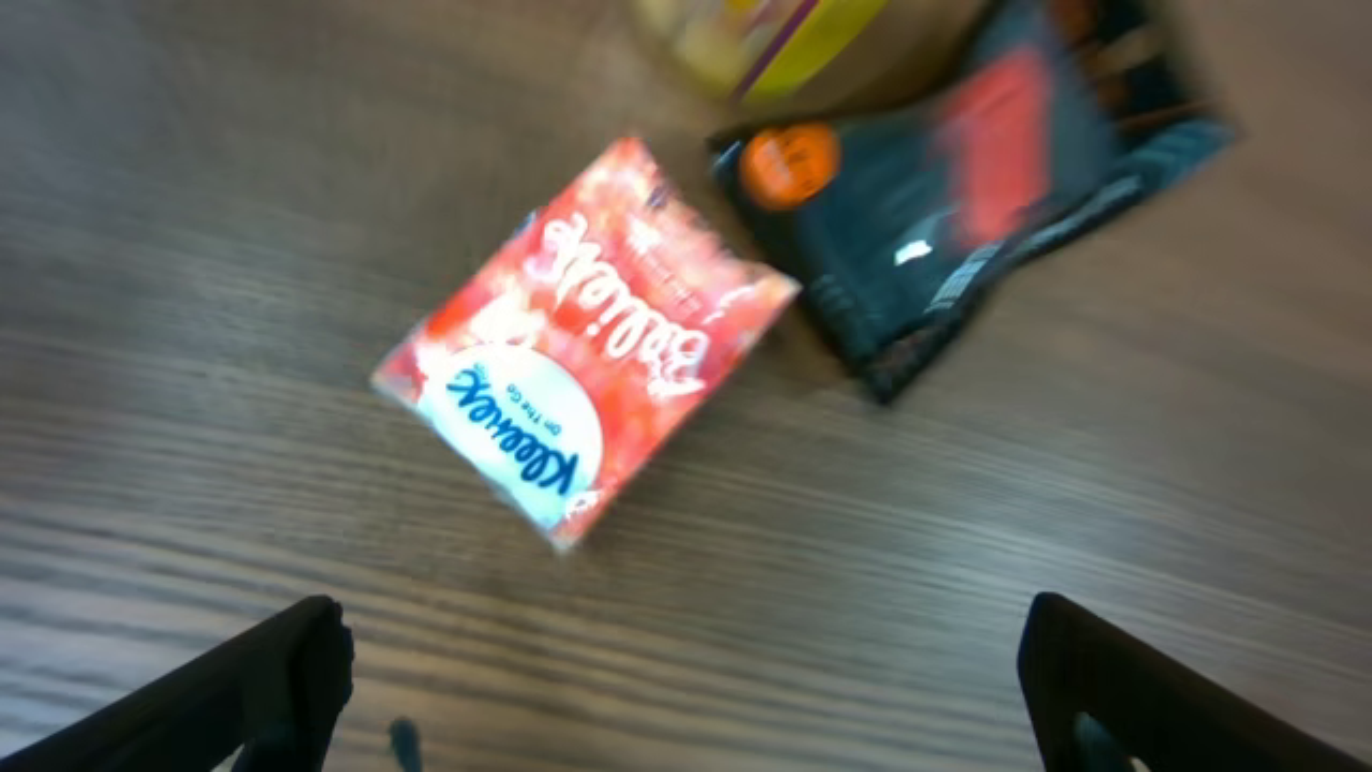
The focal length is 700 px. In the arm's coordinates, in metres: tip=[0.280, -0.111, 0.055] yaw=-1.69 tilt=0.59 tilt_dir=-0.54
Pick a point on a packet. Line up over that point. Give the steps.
Packet: at (573, 352)
Where the gripper would land: (602, 554)
Error right in the picture ~ -0.011 m
Error up in the picture ~ 0.044 m
Picture right, in the arm's axes = (cos(yaw), sin(yaw)) = (cos(-1.69), sin(-1.69)) = (-0.119, -0.993)
Picture up, in the arm's axes = (-sin(yaw), cos(yaw)) = (0.993, -0.119)
Move = error right * picture right + error up * picture up = -0.011 * (-0.119, -0.993) + 0.044 * (0.993, -0.119) = (0.045, 0.006) m
Goal = tip + move = (0.280, -0.111) + (0.045, 0.006) = (0.325, -0.105) m
Distance to move = sqrt(0.045**2 + 0.006**2) = 0.045 m
Lined up before the move (within 0.02 m)? 0.045 >= 0.02, so no
